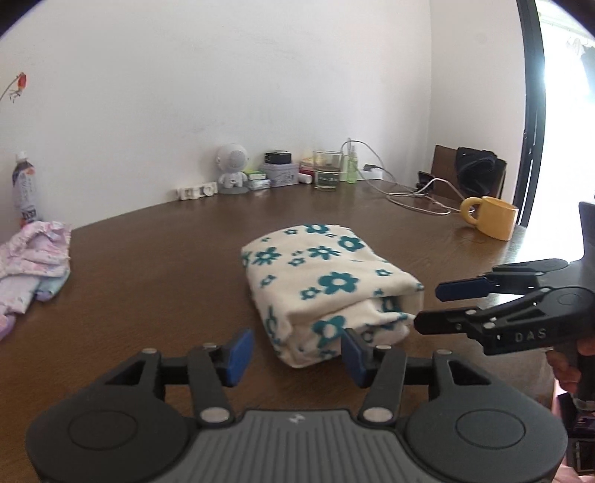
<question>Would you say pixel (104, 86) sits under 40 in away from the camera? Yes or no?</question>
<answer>yes</answer>
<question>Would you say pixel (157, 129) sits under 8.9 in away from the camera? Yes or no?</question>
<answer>no</answer>
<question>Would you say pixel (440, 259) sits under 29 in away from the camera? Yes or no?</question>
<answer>yes</answer>
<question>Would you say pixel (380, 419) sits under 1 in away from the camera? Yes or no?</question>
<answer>no</answer>
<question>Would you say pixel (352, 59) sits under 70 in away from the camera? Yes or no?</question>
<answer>yes</answer>
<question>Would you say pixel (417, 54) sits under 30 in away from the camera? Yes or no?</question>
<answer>no</answer>
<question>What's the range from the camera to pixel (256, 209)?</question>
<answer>22.3 in</answer>
